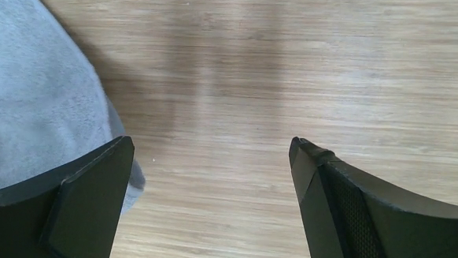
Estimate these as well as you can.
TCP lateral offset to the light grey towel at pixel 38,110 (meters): left: 0.130
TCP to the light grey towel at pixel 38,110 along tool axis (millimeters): 63
